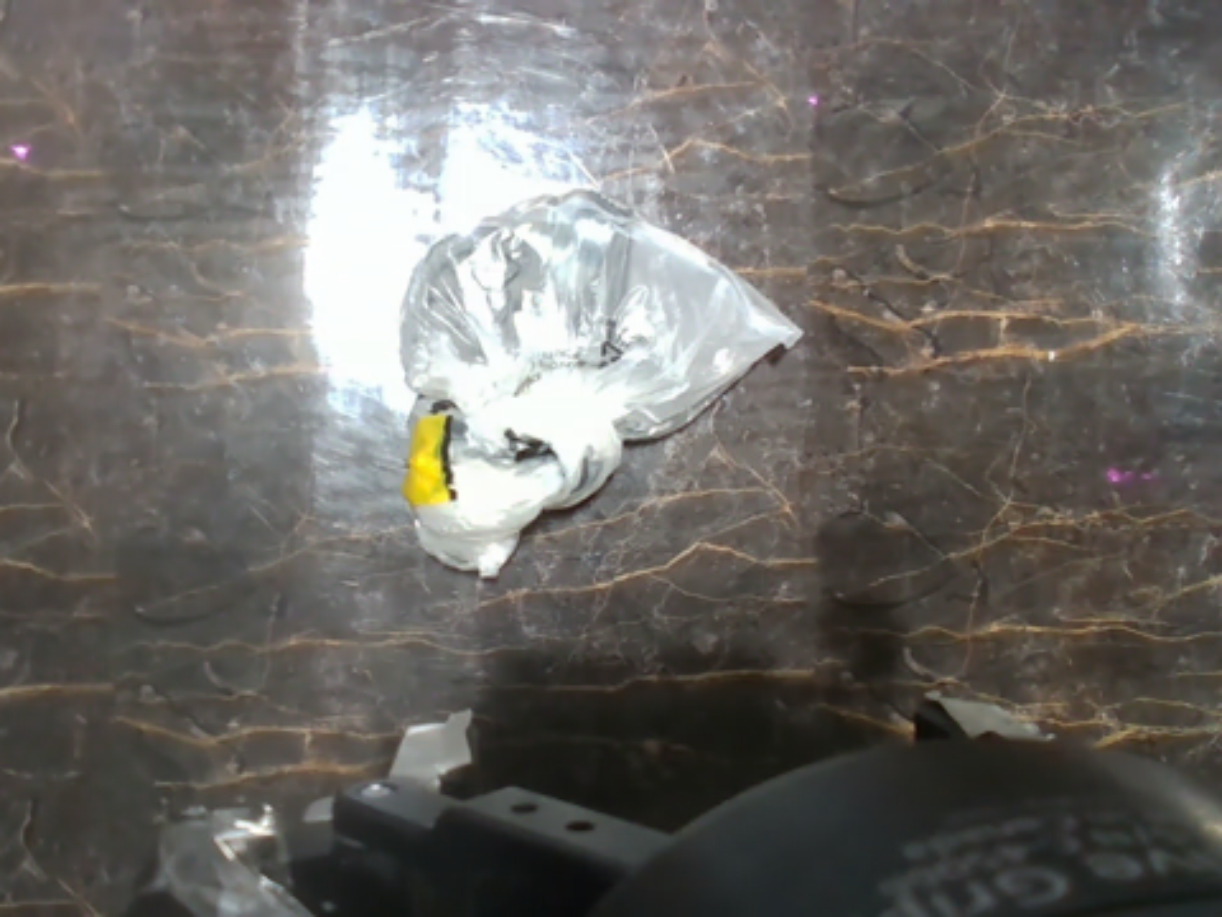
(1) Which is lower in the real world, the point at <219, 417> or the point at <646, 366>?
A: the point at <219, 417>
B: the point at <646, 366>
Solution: A: the point at <219, 417>
